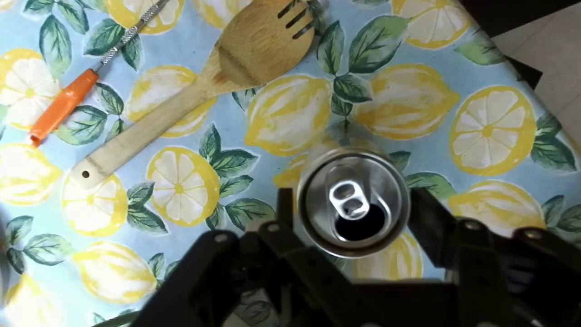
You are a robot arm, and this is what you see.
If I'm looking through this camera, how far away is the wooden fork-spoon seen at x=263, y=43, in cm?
It's 28.9 centimeters away.

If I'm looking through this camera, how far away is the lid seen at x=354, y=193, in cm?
It's 15.6 centimeters away.

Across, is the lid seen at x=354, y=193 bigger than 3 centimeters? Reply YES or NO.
YES

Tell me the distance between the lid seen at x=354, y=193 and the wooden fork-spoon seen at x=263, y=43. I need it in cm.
About 18.7 centimeters, straight-line.

